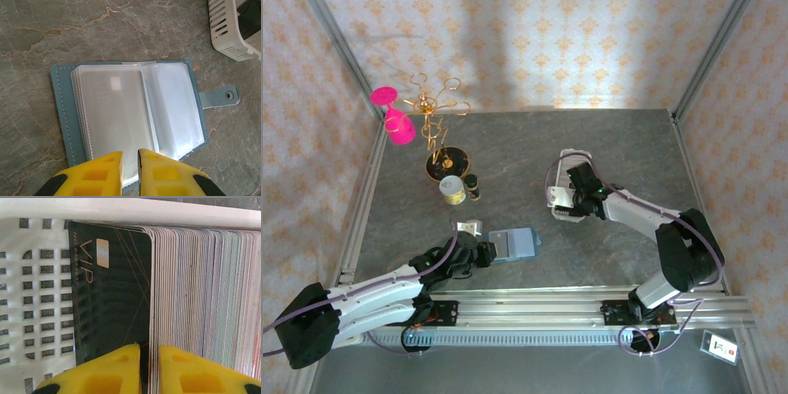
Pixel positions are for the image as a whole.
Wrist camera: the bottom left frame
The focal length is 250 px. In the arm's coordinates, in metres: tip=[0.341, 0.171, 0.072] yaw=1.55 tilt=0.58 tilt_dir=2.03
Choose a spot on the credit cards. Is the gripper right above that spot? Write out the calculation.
Credit cards: pixel (232, 303)
Where the gripper would land: (152, 357)
Offset right in the image ≈ 0.038 m
Offset up in the image ≈ 0.015 m
Image right, in the arm's axes = (cos(yaw), sin(yaw)) = (cos(1.55), sin(1.55)) = (0.021, 1.000)
Image up, in the arm's axes = (-sin(yaw), cos(yaw)) = (-1.000, 0.021)
Move = offset right × image right + offset up × image up = 0.038 × (0.021, 1.000) + 0.015 × (-1.000, 0.021) = (-0.014, 0.038) m
Target = tip + move = (0.341, 0.171) + (-0.014, 0.038) = (0.327, 0.209) m
Length of the move = √((-0.014)² + 0.038²) = 0.040 m
Lined up (within 0.02 m)? 0.040 ≥ 0.02, so no
